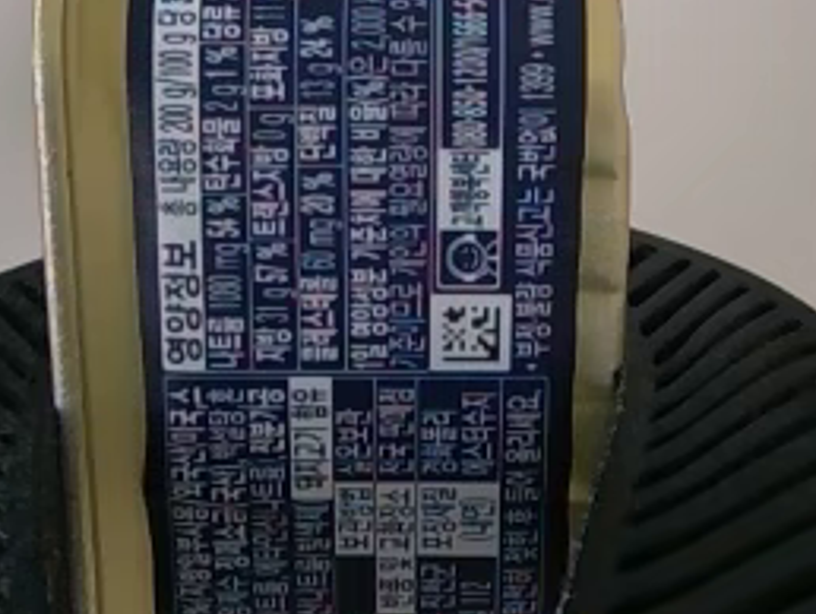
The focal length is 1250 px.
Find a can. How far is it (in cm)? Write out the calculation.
Pixel: (333, 137)
Edges: (54, 374), (622, 345)
Apparent size = √((622 - 54)² + (374 - 345)²) = 569 px
Real size ≈ 4.5 cm
Distance = focal length · real size / apparent size = 1250 · 4.5 / 569 = 9.9 cm
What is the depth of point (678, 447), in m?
0.091
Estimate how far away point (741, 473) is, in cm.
8.8
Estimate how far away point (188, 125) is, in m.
0.096
